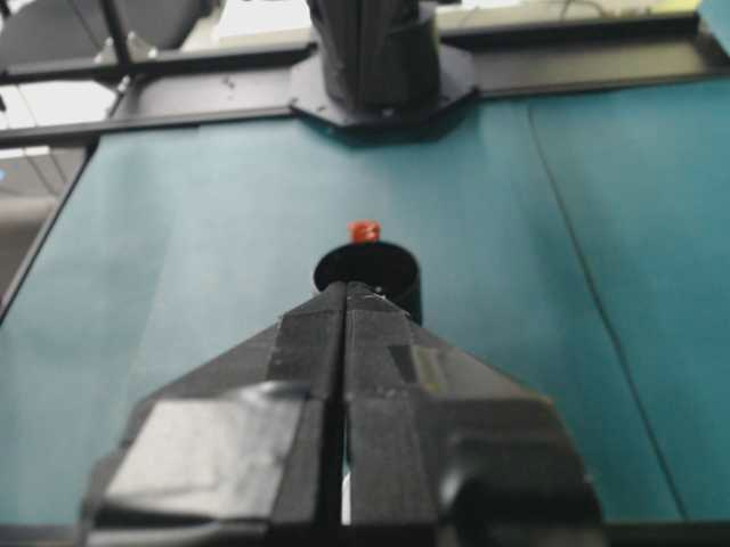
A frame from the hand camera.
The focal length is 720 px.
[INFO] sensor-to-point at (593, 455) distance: 420 mm
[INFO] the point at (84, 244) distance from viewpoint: 639 mm
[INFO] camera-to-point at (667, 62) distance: 834 mm
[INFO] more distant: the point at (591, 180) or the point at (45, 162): The point at (45, 162)
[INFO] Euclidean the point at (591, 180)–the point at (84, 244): 463 mm
